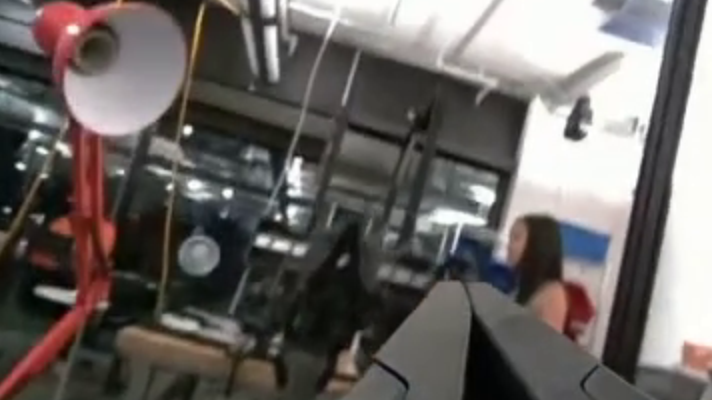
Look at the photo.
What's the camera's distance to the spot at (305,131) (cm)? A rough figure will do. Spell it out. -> four hundred seventy-seven centimetres
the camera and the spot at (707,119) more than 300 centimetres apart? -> yes
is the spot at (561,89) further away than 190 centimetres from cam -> yes
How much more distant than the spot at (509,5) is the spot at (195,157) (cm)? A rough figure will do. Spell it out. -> seventy-nine centimetres
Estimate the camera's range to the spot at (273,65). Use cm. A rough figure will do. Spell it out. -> four hundred eighty-five centimetres
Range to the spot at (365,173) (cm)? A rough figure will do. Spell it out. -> four hundred seventy-one centimetres
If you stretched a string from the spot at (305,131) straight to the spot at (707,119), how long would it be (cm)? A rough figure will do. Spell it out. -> two hundred seventy-five centimetres
